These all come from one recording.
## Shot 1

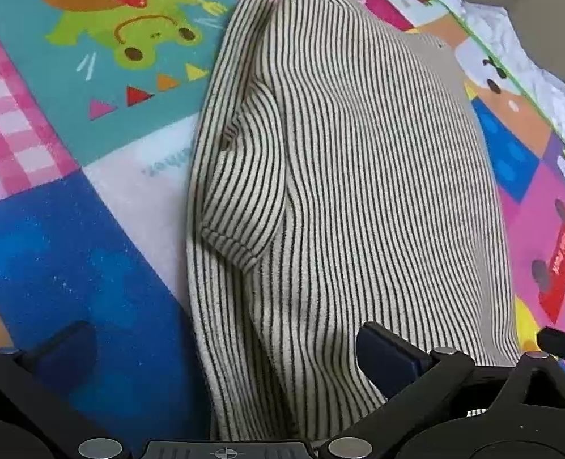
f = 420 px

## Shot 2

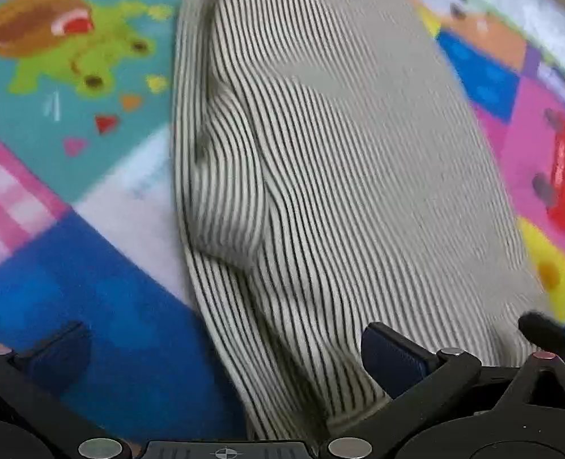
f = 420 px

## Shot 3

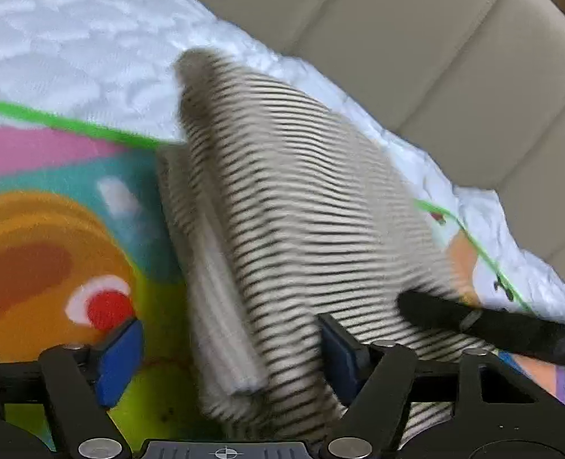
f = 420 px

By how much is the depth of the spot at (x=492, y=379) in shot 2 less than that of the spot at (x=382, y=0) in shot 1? 306 millimetres
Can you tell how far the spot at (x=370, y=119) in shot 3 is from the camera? 543 millimetres
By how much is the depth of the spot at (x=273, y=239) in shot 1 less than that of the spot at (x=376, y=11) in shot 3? 321 millimetres
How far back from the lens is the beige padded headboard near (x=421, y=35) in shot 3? 492 millimetres
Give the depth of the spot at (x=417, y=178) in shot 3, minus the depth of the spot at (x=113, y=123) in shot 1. 304 millimetres
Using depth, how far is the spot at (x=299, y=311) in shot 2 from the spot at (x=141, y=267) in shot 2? 69 millimetres
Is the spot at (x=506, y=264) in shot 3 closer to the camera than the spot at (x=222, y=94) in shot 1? No
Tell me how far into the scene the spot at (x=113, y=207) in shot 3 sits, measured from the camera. 185 millimetres
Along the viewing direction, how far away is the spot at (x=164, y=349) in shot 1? 155 millimetres
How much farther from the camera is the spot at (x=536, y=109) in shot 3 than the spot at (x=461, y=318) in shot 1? 337 millimetres
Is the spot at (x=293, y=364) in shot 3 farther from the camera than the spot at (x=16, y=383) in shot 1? Yes
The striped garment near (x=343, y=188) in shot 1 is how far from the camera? 189 millimetres
